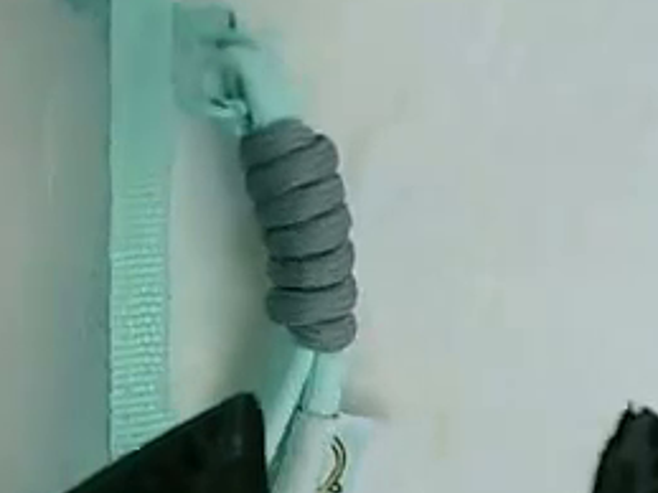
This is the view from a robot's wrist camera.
* **camera depth of the surface at (x=519, y=362):** 0.223 m
* **depth reading for the surface at (x=85, y=189):** 0.211 m
* **the surface at (x=433, y=280) distance to camera:** 0.220 m
* **the surface at (x=153, y=141) range from camera:** 0.201 m
* **the surface at (x=494, y=57) camera range:** 0.220 m
